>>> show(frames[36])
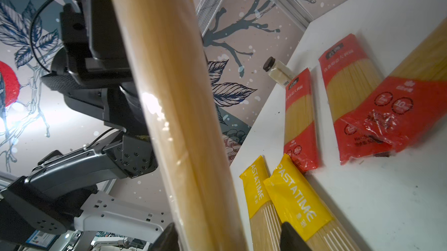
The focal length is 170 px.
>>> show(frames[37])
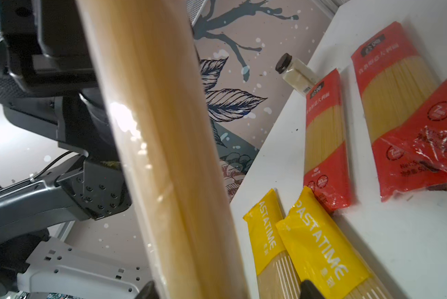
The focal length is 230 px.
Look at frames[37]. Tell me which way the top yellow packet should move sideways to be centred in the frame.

left

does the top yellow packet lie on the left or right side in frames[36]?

right

